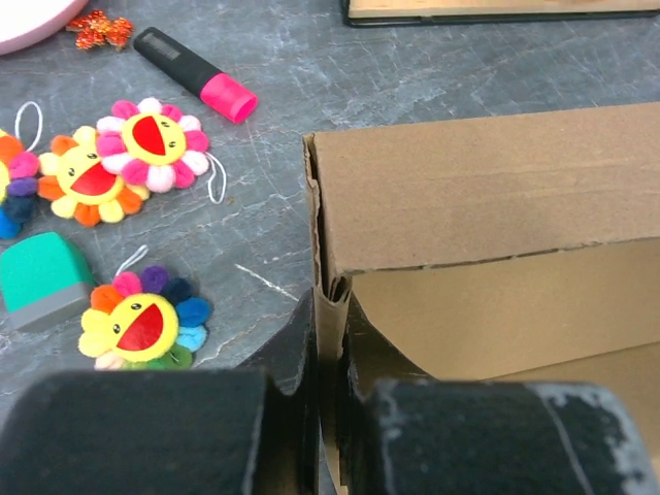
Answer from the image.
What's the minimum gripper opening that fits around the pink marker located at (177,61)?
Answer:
2.5 cm
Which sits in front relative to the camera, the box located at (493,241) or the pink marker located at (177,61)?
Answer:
the box
